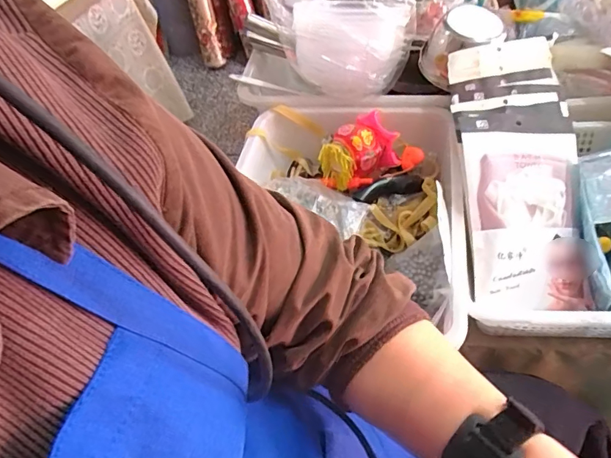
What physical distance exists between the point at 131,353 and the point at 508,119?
602 millimetres

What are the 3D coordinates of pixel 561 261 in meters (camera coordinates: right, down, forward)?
(0.340, 0.042, 0.571)

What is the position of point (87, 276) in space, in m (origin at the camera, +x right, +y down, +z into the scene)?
(-0.077, 0.017, 0.175)

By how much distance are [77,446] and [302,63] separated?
744mm

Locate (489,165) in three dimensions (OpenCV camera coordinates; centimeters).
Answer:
(24.9, -8.5, 59.5)

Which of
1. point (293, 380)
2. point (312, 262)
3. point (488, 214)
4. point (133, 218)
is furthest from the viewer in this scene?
point (488, 214)

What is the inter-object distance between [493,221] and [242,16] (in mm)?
1837

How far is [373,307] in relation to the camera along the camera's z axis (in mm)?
290

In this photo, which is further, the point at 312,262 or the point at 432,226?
the point at 432,226

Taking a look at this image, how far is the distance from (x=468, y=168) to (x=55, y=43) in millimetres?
521

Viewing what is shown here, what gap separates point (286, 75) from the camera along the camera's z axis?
1072mm

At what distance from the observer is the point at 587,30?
793 mm

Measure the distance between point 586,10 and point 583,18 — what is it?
0.050ft

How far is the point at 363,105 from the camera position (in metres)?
0.802

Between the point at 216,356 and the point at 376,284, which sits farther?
the point at 376,284

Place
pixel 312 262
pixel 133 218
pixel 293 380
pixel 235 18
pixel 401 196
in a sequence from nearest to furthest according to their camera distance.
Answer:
pixel 133 218 < pixel 312 262 < pixel 293 380 < pixel 401 196 < pixel 235 18

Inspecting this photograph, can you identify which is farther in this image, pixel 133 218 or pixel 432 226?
pixel 432 226

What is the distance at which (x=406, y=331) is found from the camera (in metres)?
0.293

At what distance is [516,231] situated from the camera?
568 millimetres

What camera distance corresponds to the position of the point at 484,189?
0.586m

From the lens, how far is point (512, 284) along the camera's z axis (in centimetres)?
56.1

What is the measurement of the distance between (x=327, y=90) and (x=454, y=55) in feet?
0.703

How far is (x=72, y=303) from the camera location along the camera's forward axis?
0.555ft
